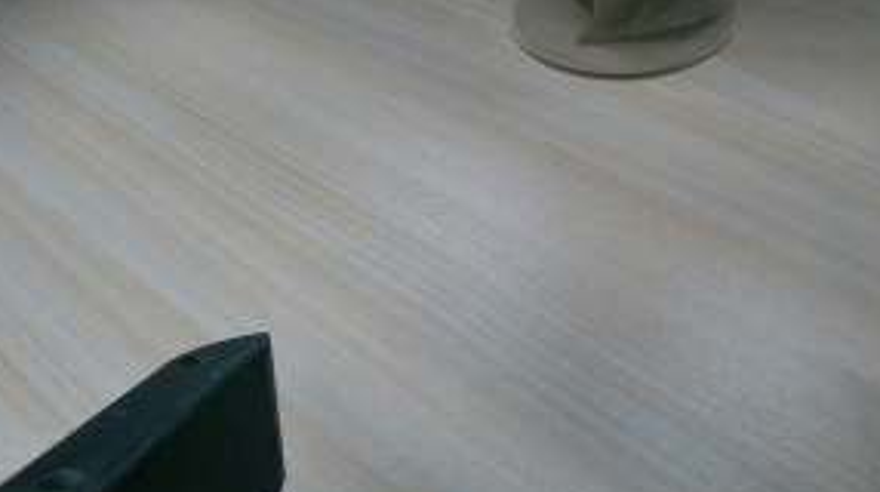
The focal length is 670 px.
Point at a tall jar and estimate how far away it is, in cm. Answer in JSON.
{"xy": [626, 10], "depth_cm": 16.1}
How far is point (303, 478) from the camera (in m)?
0.12
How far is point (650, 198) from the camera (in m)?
0.15
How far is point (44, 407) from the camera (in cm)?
12.8
